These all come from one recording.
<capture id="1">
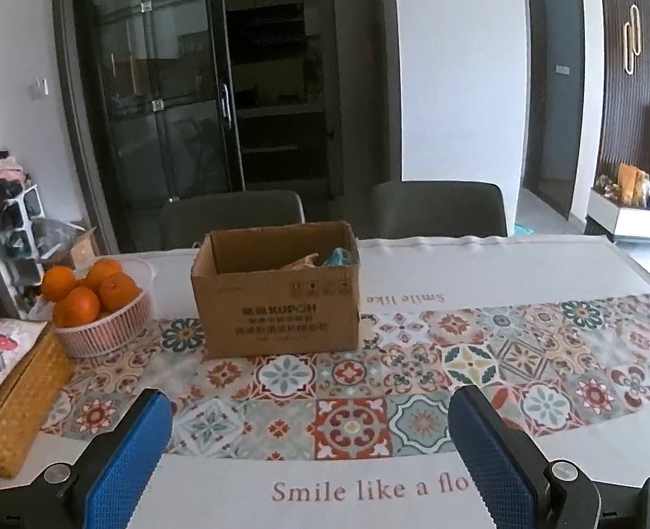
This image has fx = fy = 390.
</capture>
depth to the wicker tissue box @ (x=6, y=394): 15 inches.
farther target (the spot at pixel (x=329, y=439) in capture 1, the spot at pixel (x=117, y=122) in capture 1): The spot at pixel (x=117, y=122) in capture 1.
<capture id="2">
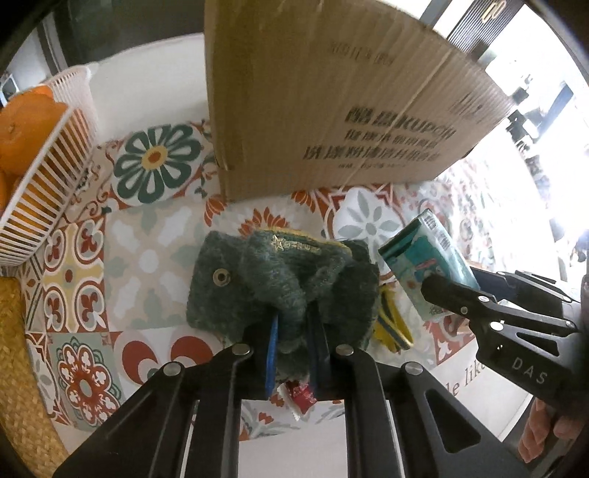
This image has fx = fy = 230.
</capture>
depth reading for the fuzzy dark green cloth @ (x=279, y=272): 4 inches.
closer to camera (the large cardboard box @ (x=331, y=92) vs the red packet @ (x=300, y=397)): The large cardboard box.
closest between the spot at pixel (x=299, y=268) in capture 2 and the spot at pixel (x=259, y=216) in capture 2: The spot at pixel (x=299, y=268) in capture 2.
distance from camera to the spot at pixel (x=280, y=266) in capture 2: 4 inches.
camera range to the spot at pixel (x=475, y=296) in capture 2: 4 inches.
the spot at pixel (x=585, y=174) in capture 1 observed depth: 100 inches.
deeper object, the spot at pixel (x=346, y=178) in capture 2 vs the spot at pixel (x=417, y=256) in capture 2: The spot at pixel (x=346, y=178) in capture 2.
